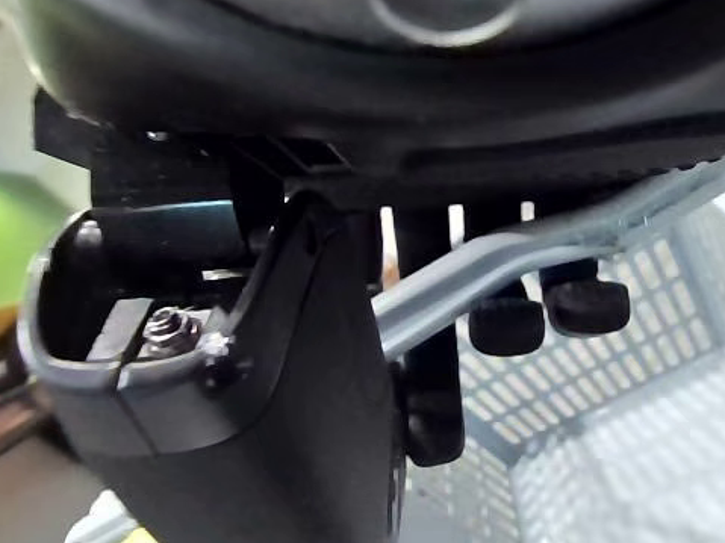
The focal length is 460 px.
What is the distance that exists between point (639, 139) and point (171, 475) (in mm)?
70

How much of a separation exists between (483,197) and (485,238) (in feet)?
0.095

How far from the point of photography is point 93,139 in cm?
6.4

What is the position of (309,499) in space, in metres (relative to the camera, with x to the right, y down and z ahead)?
(-0.007, 0.031, 0.064)

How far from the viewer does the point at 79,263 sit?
0.064 metres

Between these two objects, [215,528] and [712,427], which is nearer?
[215,528]

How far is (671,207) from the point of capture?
4.19 inches

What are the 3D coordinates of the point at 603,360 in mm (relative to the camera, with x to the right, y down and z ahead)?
(205, 76, 371)

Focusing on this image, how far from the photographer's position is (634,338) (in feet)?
1.173

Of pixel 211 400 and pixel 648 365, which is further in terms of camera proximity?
pixel 648 365

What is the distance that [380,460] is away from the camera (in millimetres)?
84

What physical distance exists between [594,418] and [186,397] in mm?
425

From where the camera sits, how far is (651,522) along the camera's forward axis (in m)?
0.315

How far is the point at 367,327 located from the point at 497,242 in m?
0.044

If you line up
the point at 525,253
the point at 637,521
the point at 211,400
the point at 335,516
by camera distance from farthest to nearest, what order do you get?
the point at 637,521 → the point at 525,253 → the point at 335,516 → the point at 211,400

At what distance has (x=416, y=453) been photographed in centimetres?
12.3

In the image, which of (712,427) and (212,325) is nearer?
(212,325)

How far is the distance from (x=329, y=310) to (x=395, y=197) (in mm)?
22

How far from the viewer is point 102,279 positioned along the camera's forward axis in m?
0.065

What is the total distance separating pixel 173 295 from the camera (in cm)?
6.3

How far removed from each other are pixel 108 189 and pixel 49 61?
0.051ft

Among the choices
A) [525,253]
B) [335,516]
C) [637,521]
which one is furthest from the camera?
[637,521]

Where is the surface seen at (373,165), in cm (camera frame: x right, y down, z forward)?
(0.1, -1.4, 6.0)
